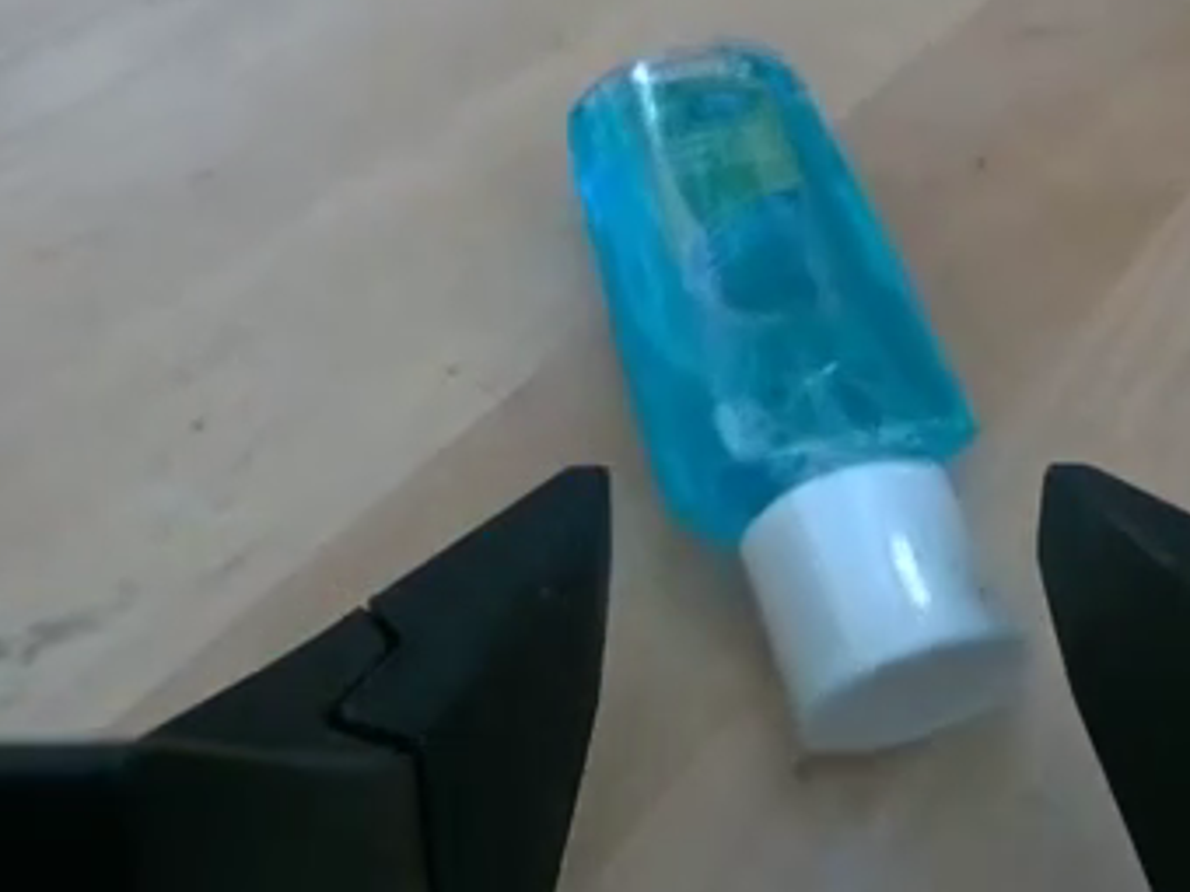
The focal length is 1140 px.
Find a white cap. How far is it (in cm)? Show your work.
Location: (890, 638)
Edges: (840, 473), (923, 733)
Apparent span = √((923 - 840)² + (733 - 473)²) = 273 px
Actual span ≈ 2.6 cm
Depth = focal length · actual span / apparent span = 1140 · 2.6 / 273 = 10.9 cm
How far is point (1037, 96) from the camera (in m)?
0.179
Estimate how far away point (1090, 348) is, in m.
0.147
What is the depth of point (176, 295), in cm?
15.2
